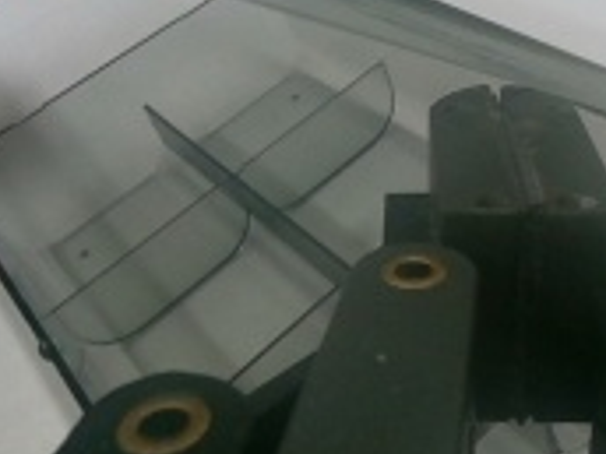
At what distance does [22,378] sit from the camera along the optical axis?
0.24 m

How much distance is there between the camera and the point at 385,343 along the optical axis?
0.06 m

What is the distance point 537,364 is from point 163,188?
8.33 inches

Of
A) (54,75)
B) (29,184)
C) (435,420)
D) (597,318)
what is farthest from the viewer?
(54,75)

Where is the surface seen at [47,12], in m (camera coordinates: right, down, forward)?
(-0.127, -0.110, 0.408)

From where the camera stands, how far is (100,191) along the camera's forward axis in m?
0.28

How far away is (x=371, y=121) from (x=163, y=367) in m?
0.10

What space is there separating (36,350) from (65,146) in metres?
0.06

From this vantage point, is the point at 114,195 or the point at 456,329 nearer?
the point at 456,329

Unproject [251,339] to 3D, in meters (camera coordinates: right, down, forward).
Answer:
(-0.013, 0.030, 0.217)

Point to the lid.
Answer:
[403,22]

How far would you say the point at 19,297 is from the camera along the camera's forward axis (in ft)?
0.64

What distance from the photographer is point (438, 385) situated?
57 millimetres

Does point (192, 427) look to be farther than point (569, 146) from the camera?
No

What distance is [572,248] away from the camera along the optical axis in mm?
74

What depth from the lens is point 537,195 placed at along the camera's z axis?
7.7 centimetres

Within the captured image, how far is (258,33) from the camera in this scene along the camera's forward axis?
0.913 feet

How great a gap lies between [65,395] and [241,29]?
130 mm
